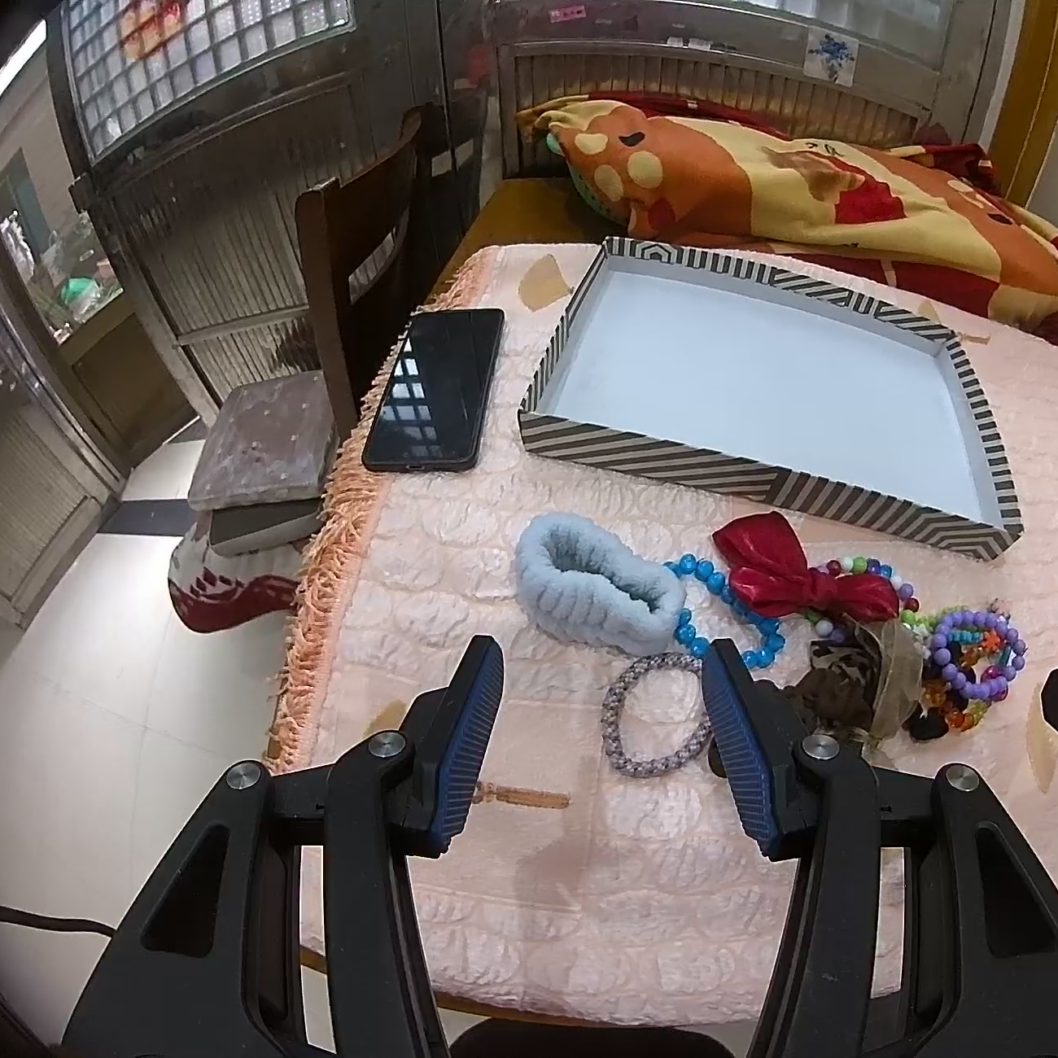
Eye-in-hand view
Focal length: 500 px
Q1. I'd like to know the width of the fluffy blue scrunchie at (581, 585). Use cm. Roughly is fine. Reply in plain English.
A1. To fit around the fluffy blue scrunchie at (581, 585), the fingers should spread 5 centimetres.

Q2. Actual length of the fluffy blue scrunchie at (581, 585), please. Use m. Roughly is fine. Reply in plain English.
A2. The length of the fluffy blue scrunchie at (581, 585) is about 0.07 metres.

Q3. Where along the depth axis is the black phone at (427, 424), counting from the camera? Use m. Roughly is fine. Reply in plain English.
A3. The camera sees the black phone at (427, 424) at a depth of 0.30 metres.

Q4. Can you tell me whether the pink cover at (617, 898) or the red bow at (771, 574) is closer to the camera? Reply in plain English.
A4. For the pink cover at (617, 898) versus the red bow at (771, 574), closer to the camera is the pink cover.

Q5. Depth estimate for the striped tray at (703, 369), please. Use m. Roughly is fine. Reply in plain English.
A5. The estimated depth of the striped tray at (703, 369) from the camera is 0.34 metres.

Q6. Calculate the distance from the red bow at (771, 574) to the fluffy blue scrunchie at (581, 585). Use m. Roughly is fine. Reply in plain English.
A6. Measured point to point, the red bow at (771, 574) and the fluffy blue scrunchie at (581, 585) are 0.10 metres apart.

